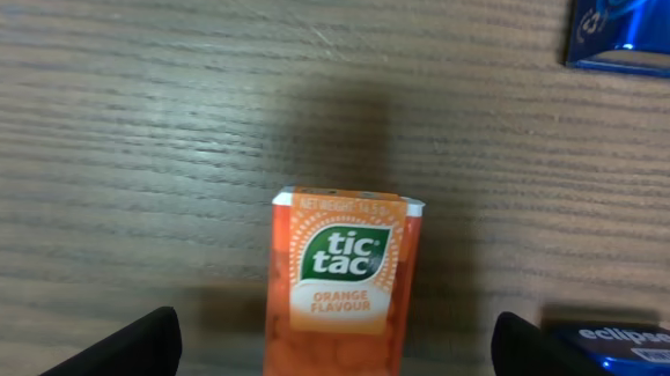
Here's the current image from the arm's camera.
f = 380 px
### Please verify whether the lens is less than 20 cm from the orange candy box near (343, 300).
Yes

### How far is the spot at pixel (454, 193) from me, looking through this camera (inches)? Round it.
4 in

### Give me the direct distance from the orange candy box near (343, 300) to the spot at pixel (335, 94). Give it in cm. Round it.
5 cm

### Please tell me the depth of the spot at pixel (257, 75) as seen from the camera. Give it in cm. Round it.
10 cm

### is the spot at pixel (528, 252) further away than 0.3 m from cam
No

